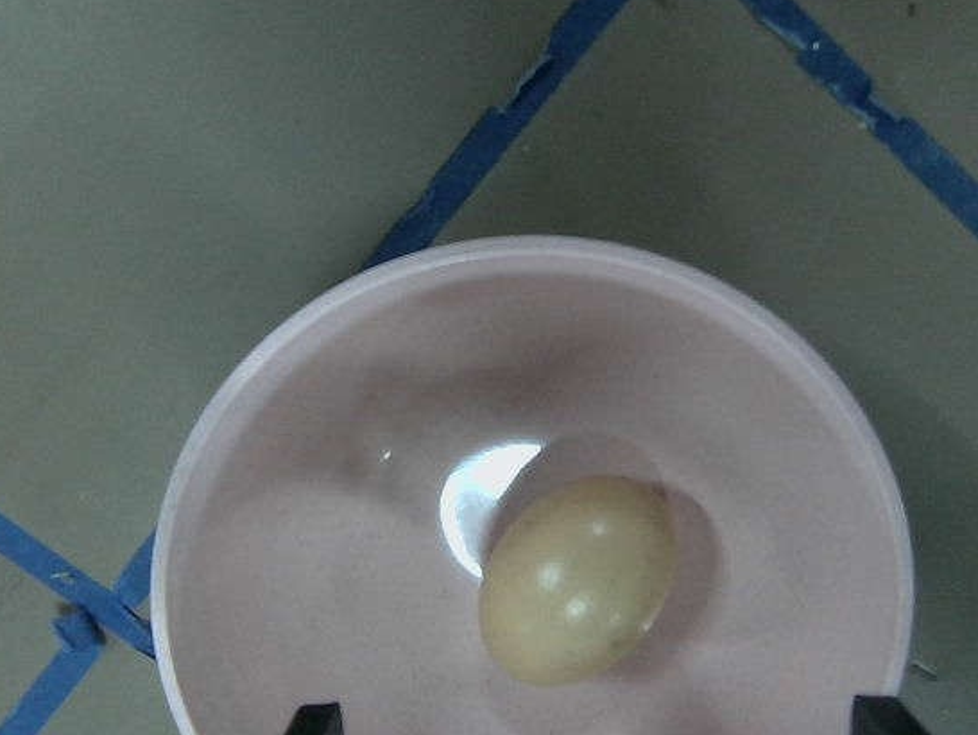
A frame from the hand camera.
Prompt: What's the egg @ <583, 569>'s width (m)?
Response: 0.046 m

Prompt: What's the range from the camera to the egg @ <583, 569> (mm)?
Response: 192 mm

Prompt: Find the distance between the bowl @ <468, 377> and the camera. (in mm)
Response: 207 mm

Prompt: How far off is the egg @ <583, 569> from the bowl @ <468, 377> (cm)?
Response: 5.5 cm

